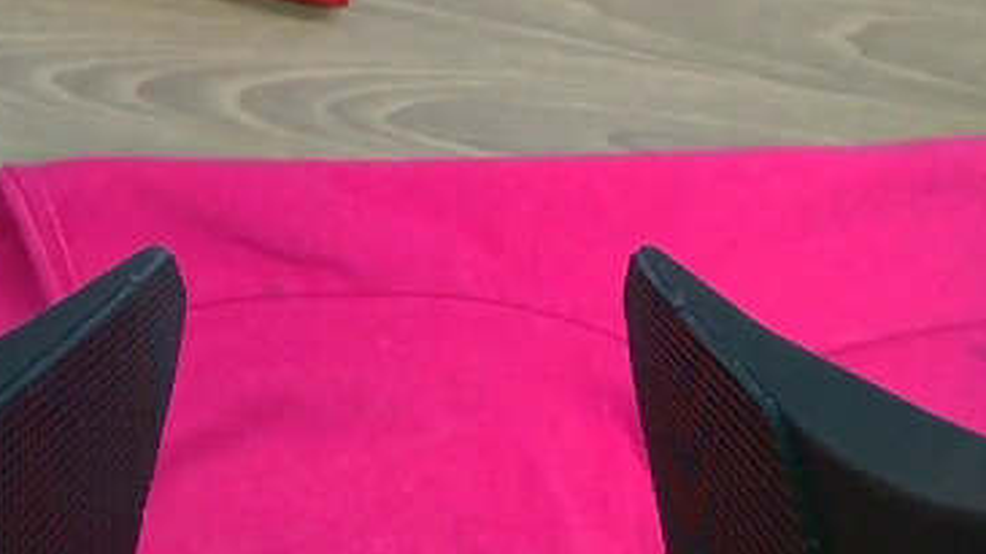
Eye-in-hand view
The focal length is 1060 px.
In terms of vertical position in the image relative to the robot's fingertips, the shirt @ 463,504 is further down.
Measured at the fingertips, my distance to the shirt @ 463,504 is 0.227 meters.
